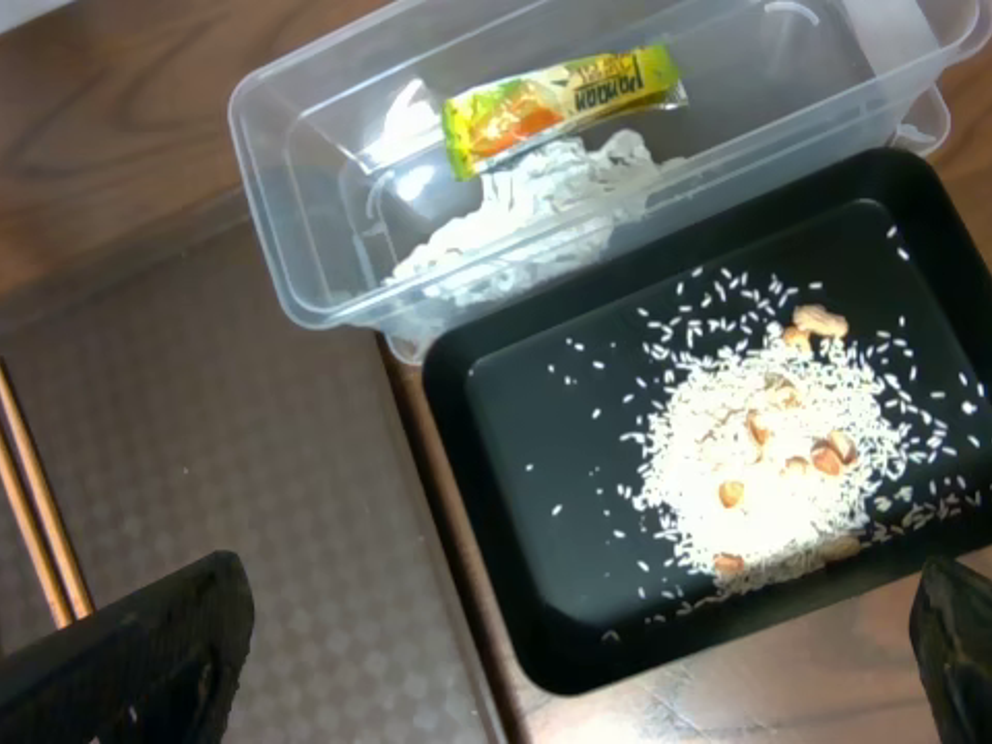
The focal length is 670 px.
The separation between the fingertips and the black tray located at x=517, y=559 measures 270 millimetres.
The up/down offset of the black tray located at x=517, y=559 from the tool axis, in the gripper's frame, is 168 millimetres down.
